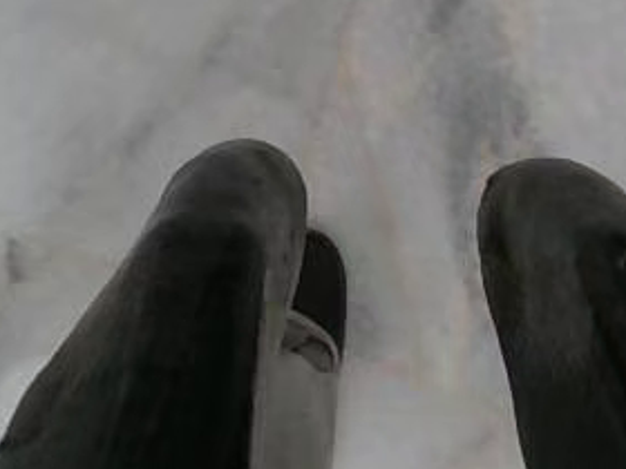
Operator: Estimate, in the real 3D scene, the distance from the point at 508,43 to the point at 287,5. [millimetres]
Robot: 161 mm
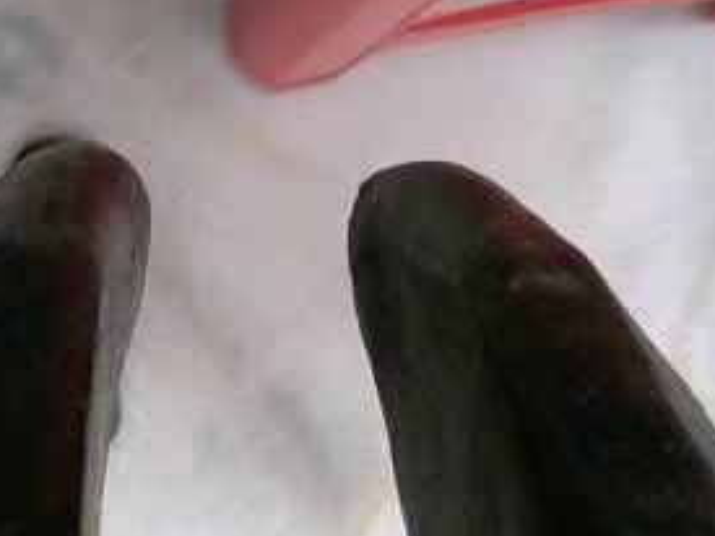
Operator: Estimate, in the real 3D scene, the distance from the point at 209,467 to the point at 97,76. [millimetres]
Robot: 251 mm
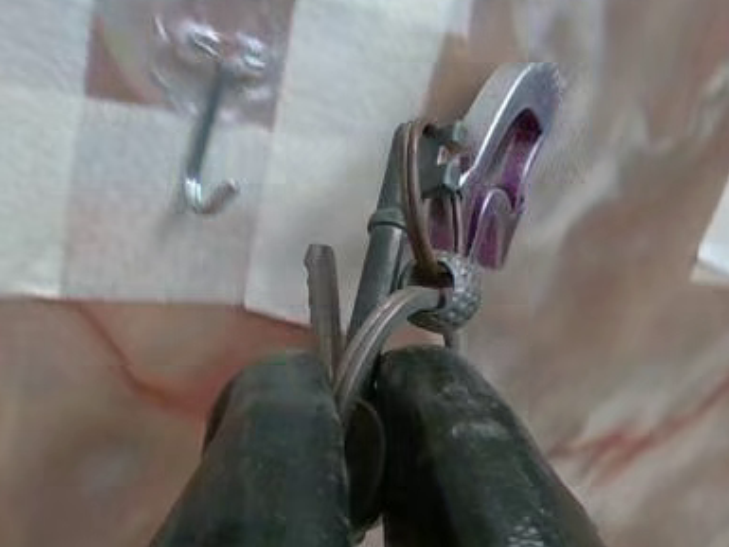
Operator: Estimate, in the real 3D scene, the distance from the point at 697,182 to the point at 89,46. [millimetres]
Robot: 171 mm
